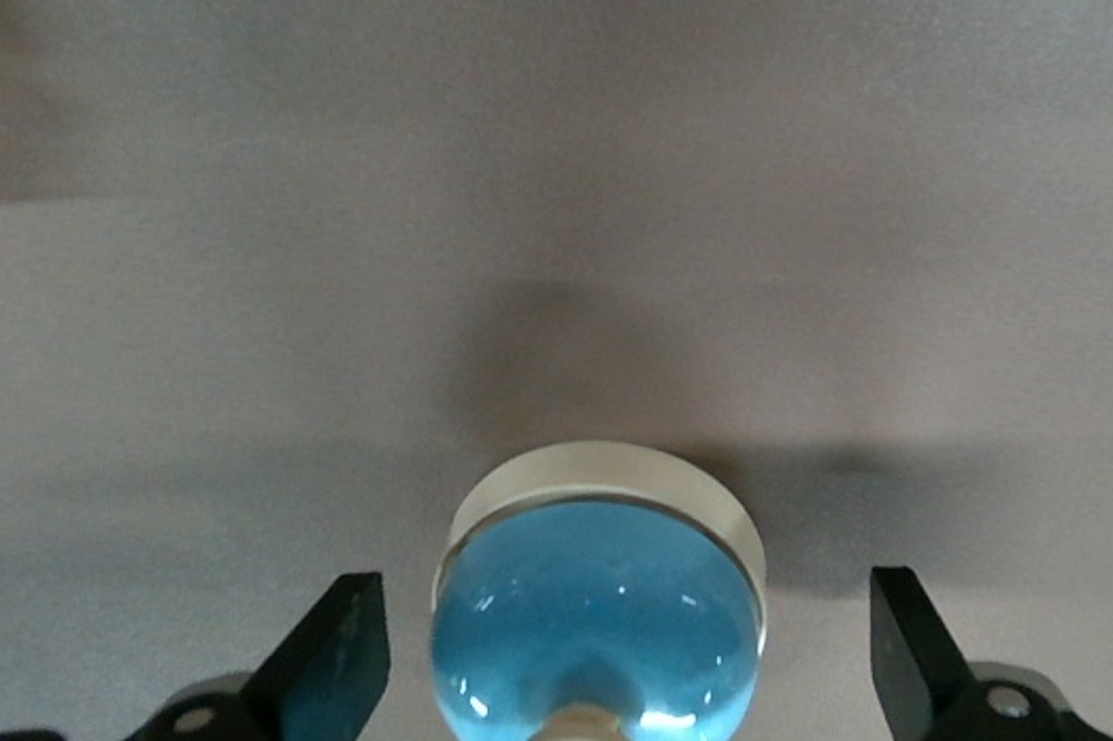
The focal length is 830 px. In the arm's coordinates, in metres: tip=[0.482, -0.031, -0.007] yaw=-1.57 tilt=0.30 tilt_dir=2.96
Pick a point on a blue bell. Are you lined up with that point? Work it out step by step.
Blue bell: pixel (601, 644)
Spot straight below the gripper: (627, 584)
Gap right in the picture ≈ 0.000 m
Gap up in the picture ≈ 0.019 m, after correcting for the viewing angle (in raw pixels, the point is below the landing spot)
Picture right, in the arm's axes = (cos(yaw), sin(yaw)) = (cos(-1.57), sin(-1.57)) = (0.001, -1.000)
Picture up, in the arm's axes = (-sin(yaw), cos(yaw)) = (1.000, 0.001)
Move = gap right * picture right + gap up * picture up = 0.000 * (0.001, -1.000) + 0.019 * (1.000, 0.001) = (0.019, 0.000) m
New position = tip + move = (0.482, -0.031) + (0.019, 0.000) = (0.501, -0.031) m
Length of the move = sqrt(0.019^2 + 0.000^2) = 0.019 m
Lined up (within 0.02 m)? 0.019 < 0.02, so yes
